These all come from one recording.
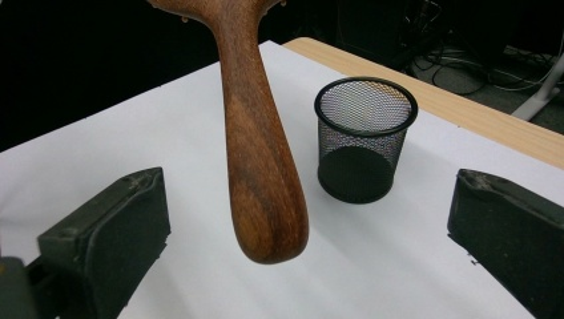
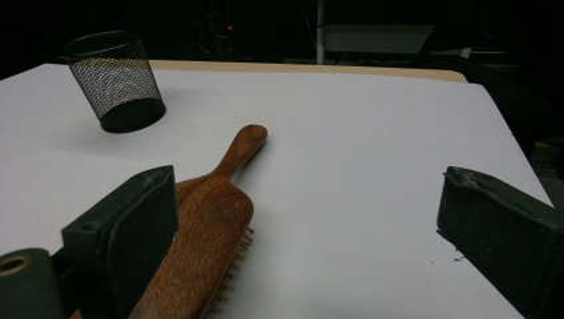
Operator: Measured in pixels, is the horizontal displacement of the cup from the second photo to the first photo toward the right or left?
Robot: Right.
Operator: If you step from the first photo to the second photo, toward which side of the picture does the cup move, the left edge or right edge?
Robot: Left edge.
